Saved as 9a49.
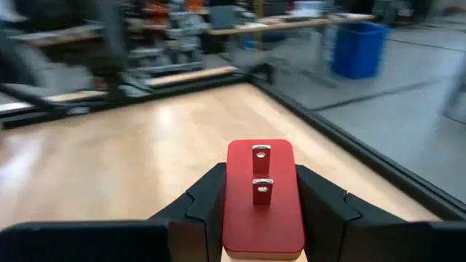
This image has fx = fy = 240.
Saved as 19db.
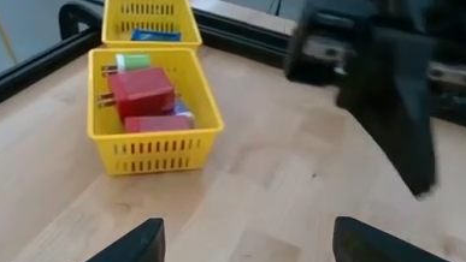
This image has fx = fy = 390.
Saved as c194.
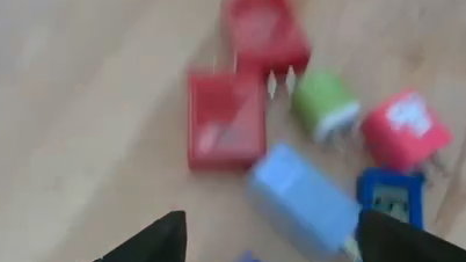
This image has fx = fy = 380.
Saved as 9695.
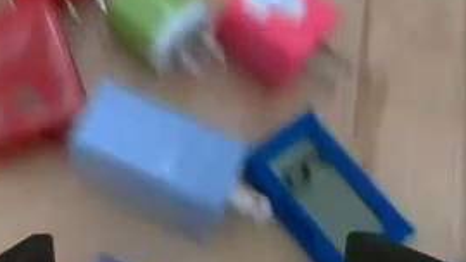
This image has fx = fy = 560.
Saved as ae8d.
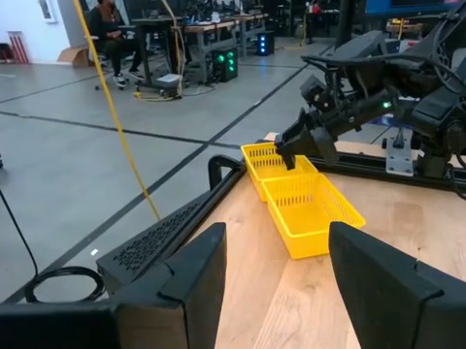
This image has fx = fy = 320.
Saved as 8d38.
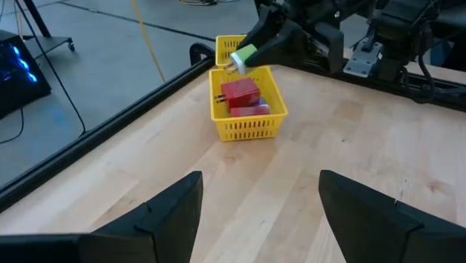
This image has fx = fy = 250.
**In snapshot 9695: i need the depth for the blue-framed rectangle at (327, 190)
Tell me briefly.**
Roughly 8.7 in.

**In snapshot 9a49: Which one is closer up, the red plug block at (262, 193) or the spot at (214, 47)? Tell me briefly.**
Going with the red plug block at (262, 193).

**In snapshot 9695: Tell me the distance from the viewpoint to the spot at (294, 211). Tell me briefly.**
I'd say 8.4 in.

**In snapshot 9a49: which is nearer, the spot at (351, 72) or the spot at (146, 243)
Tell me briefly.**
The spot at (146, 243), by the look of it.

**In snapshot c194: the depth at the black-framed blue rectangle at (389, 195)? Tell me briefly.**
8.5 in.

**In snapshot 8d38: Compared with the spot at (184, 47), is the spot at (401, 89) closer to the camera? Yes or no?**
yes

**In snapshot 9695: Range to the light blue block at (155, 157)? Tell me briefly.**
It's about 6.9 in away.

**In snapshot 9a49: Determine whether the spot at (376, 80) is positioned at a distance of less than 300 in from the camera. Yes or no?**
yes

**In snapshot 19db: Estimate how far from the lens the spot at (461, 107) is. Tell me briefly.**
Approximately 19.2 in.

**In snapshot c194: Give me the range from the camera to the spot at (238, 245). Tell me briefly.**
Somewhere near 8.4 in.

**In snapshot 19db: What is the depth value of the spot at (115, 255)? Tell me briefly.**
Maybe 3.1 in.

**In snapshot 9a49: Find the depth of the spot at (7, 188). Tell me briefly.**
About 14.4 in.

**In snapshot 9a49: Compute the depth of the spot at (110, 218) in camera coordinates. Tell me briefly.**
It's roughly 12.0 in from the lens.

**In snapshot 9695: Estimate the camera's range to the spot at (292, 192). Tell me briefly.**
8.4 in from the camera.

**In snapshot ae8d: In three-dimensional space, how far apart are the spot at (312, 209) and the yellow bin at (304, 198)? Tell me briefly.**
About 1.0 in apart.

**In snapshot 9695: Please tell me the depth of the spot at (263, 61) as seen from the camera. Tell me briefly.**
I'd say 9.1 in.

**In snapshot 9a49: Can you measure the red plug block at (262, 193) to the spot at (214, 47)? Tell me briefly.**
138.3 in

